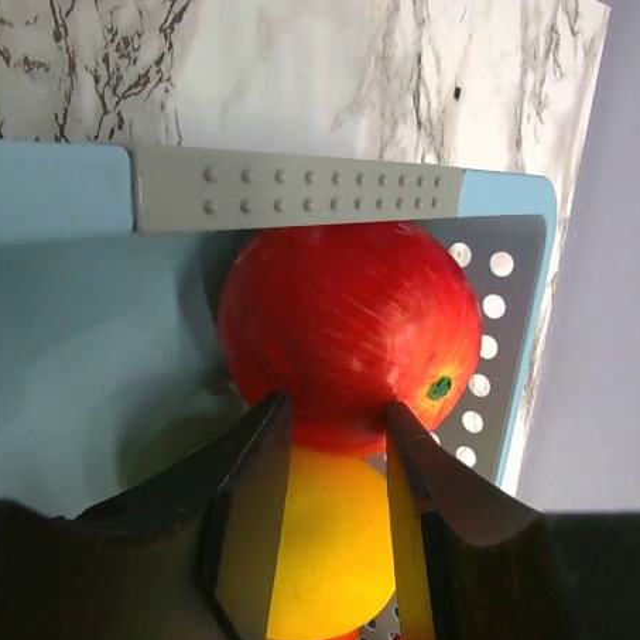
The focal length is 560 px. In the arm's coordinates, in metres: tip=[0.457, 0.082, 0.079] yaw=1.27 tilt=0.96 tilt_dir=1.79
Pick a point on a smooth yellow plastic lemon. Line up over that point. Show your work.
Smooth yellow plastic lemon: pixel (335, 558)
Where the gripper would land: (333, 415)
Error right in the picture ≈ -0.008 m
Error up in the picture ≈ -0.041 m
Picture right, in the arm's axes = (cos(yaw), sin(yaw)) = (cos(1.27), sin(1.27)) = (0.296, 0.955)
Picture up, in the arm's axes = (-sin(yaw), cos(yaw)) = (-0.955, 0.296)
Move = error right * picture right + error up * picture up = -0.008 * (0.296, 0.955) + (-0.041) * (-0.955, 0.296) = (0.037, -0.020) m
New position = tip + move = (0.457, 0.082) + (0.037, -0.020) = (0.494, 0.062) m
Distance to move = sqrt(0.037^2 + (-0.020)^2) = 0.042 m
Lined up before moving (within 0.02 m)? 0.042 >= 0.02, so no
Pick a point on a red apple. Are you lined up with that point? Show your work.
Red apple: pixel (351, 318)
Where the gripper would land: (333, 415)
Error right in the picture ≈ 0.004 m
Error up in the picture ≈ 0.028 m
Picture right, in the arm's axes = (cos(yaw), sin(yaw)) = (cos(1.27), sin(1.27)) = (0.296, 0.955)
Picture up, in the arm's axes = (-sin(yaw), cos(yaw)) = (-0.955, 0.296)
Move = error right * picture right + error up * picture up = 0.004 * (0.296, 0.955) + 0.028 * (-0.955, 0.296) = (-0.026, 0.012) m
New position = tip + move = (0.457, 0.082) + (-0.026, 0.012) = (0.431, 0.094) m
Distance to move = sqrt((-0.026)^2 + 0.012^2) = 0.029 m
Lined up (within 0.02 m)? 0.029 >= 0.02, so no
